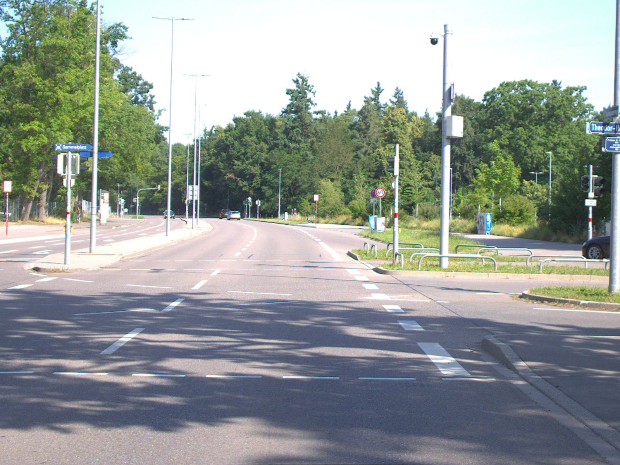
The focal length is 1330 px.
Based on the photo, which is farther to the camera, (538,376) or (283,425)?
(538,376)

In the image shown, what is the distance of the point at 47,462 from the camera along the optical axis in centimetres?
798

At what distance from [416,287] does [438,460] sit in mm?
18248

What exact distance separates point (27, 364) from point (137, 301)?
9.07m

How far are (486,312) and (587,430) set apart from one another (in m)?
11.1

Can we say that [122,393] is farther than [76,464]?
Yes

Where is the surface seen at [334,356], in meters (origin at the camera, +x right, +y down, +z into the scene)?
(0.26, 1.30, 14.01)

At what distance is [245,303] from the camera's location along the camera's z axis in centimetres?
2136

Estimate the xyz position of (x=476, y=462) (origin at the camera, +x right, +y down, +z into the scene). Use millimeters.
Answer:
(1015, 1396, 8107)

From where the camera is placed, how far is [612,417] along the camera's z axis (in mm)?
9814

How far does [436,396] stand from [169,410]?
2.36m

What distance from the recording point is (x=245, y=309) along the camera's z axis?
2036 centimetres

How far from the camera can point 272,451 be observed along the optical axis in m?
8.49

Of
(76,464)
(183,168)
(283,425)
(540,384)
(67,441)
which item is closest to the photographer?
(76,464)

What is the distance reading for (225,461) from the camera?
8.11m

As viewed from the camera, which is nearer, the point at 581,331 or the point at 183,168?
the point at 581,331

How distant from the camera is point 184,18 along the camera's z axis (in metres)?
74.4

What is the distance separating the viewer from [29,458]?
26.8 feet

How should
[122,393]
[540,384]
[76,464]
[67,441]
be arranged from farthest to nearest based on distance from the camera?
[540,384], [122,393], [67,441], [76,464]

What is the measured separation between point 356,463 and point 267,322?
33.0 ft

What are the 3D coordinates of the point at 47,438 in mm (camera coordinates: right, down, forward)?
(-1732, 1350, 8798)

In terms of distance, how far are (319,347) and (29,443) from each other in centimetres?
661

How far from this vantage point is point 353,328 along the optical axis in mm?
17199
